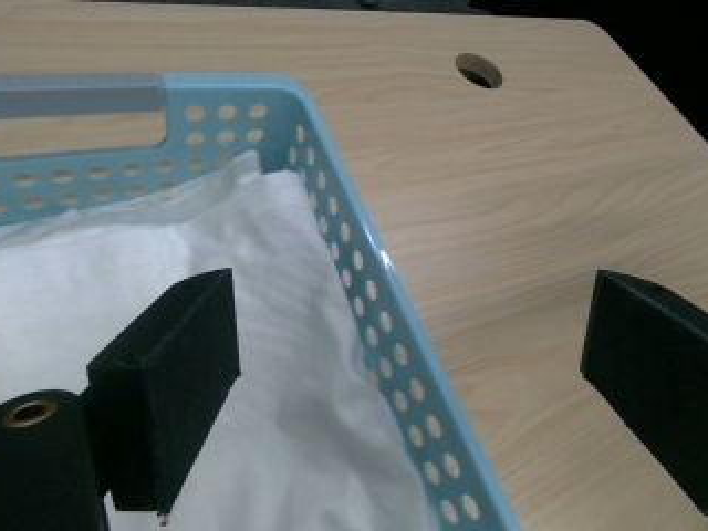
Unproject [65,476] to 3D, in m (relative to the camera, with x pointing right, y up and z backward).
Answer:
(-0.030, -0.022, -0.051)

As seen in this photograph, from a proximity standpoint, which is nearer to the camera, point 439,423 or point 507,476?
point 439,423

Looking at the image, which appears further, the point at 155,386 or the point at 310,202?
the point at 310,202

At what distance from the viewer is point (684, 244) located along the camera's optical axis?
0.404m

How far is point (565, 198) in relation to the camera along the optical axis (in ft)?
1.271

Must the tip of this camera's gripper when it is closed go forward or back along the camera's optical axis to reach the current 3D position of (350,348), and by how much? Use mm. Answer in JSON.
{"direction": "forward", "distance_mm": 90}

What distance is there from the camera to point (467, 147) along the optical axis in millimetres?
384

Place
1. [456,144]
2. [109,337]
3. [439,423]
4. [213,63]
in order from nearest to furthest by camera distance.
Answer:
[439,423] < [109,337] < [213,63] < [456,144]

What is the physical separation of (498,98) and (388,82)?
0.363ft

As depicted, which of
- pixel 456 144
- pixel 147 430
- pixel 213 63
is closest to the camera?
pixel 147 430

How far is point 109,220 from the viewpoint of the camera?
9.37 inches

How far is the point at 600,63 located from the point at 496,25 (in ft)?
0.443

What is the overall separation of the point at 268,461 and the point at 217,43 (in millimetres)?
304

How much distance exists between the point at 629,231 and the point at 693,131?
0.228 metres

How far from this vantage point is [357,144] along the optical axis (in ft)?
1.142

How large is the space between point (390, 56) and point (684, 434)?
1.327ft

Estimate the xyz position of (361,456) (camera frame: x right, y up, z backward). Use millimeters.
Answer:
(3, -78, -195)

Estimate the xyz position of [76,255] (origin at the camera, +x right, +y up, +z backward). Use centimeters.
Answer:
(-12.7, 0.5, -22.2)

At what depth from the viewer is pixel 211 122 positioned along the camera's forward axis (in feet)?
0.768

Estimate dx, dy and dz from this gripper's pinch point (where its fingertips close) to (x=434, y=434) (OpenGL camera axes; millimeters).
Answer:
(17, -57, -67)

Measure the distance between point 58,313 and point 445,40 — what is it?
404 mm

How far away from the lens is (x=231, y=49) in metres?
0.362

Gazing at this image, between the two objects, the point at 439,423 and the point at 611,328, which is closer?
the point at 611,328

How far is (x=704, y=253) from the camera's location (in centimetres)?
40.6

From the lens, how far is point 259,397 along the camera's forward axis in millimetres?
213

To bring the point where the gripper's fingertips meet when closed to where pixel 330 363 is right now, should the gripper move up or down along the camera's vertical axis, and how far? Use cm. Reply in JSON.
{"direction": "down", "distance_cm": 3.5}

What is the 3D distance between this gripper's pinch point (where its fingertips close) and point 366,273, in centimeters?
9.3
